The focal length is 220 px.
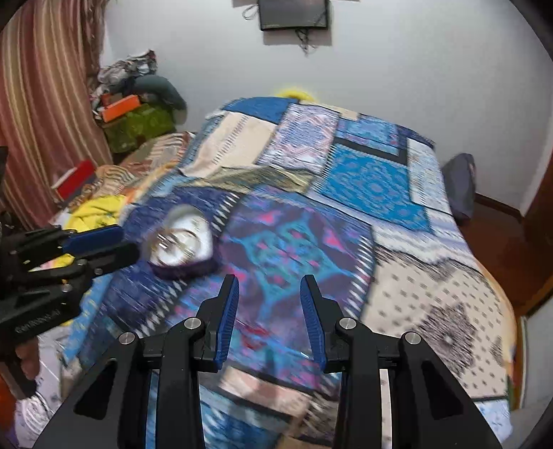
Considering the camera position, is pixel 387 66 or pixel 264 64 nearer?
pixel 387 66

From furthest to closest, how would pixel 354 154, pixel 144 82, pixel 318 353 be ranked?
pixel 144 82 → pixel 354 154 → pixel 318 353

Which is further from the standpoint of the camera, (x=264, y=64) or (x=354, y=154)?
(x=264, y=64)

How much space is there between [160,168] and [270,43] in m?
1.070

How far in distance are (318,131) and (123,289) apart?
613 mm

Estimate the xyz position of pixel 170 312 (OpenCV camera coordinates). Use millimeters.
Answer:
(-122, 102, 220)

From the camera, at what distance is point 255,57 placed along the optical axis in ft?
3.645

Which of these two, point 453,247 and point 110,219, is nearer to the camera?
point 453,247

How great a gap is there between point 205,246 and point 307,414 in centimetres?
22.3

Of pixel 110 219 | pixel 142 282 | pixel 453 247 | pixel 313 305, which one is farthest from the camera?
pixel 110 219

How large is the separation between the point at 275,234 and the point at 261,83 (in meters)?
1.352

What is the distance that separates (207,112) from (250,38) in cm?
68.0

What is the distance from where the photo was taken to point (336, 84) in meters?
1.114

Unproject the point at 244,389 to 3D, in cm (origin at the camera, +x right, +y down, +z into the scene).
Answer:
(-2.9, 15.9, 16.7)

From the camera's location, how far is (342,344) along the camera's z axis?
2.70 inches

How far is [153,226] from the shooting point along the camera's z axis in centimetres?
30.0

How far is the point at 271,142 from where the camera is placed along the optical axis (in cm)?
60.0

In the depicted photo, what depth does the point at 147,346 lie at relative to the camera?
0.062 meters

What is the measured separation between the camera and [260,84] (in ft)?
4.103

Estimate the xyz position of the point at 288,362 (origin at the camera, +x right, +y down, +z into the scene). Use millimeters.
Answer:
(14, 140, 193)

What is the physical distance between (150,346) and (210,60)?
1685 mm

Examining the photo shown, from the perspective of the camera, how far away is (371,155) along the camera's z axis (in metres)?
0.546

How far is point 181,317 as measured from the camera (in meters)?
0.215
